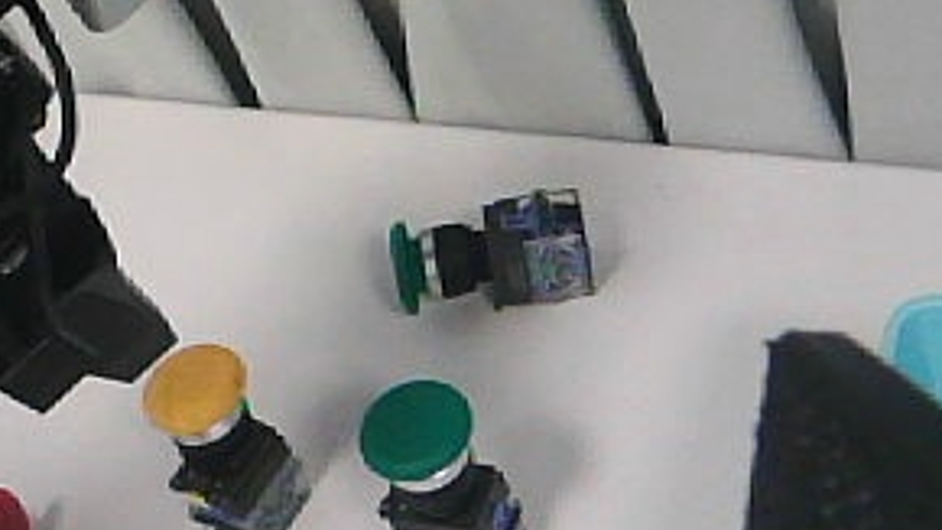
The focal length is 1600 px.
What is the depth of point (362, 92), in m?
0.759
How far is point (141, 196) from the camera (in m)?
0.776
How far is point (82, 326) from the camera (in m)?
0.440
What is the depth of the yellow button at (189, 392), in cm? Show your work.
Actual size ≈ 3.7 cm
Edge pixels: (147, 414), (240, 368)
Apparent size = sqrt((240 - 147)^2 + (414 - 368)^2) = 104 px
Distance from the camera = focal length * actual size / apparent size = 1600 * 3.7 / 104 = 56.9 cm
